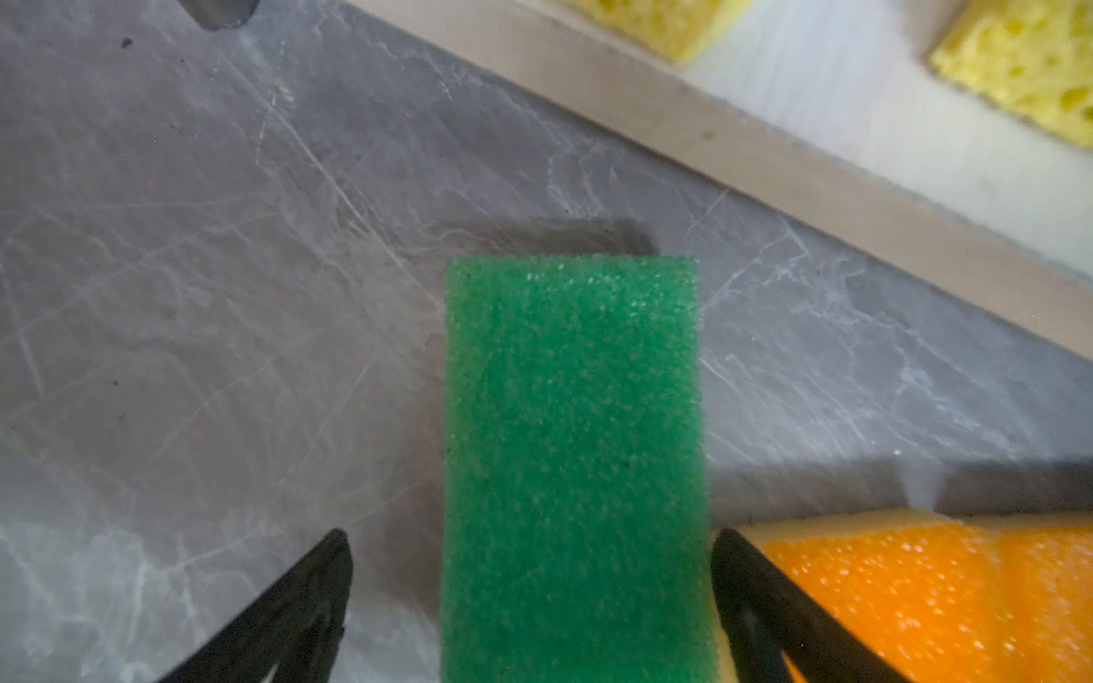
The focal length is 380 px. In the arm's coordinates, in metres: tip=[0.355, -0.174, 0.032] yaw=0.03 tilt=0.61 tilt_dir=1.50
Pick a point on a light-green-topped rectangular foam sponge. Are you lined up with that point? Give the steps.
Light-green-topped rectangular foam sponge: at (574, 593)
Where the gripper would land, going straight down: (529, 555)
Offset right in the image ≈ 0.011 m
Offset up in the image ≈ -0.007 m
Image right, in the arm's axes = (cos(yaw), sin(yaw)) = (cos(0.03), sin(0.03)) = (1.000, 0.030)
Image up, in the arm's axes = (-sin(yaw), cos(yaw)) = (-0.030, 1.000)
Move = offset right · image right + offset up · image up = 0.011 · (1.000, 0.030) + (-0.007) · (-0.030, 1.000) = (0.011, -0.007) m
New position = tip + move = (0.355, -0.174) + (0.011, -0.007) = (0.366, -0.181) m
Length of the move = √(0.011² + (-0.007)²) = 0.013 m
Lined up (within 0.02 m)? 0.013 < 0.02, so yes
